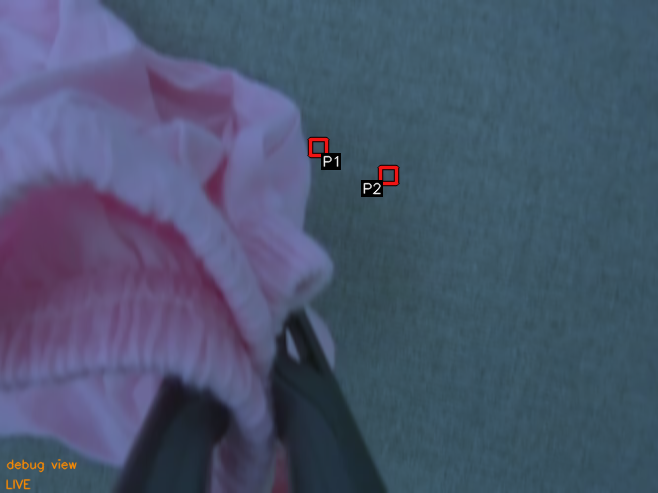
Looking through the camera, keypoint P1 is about 7.1 in away.
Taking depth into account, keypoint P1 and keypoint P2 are 1.1 in apart.
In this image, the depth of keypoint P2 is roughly 7.3 in.
